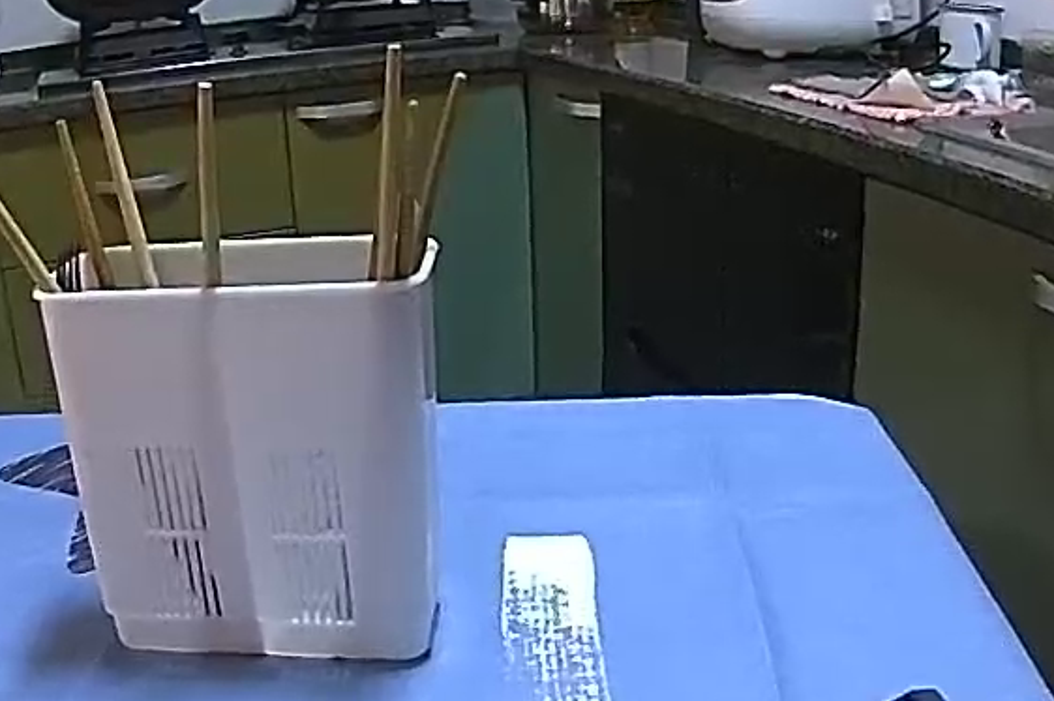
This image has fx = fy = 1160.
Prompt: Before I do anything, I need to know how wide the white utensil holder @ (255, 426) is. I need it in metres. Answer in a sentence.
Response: The white utensil holder @ (255, 426) is roughly 0.137 m across.

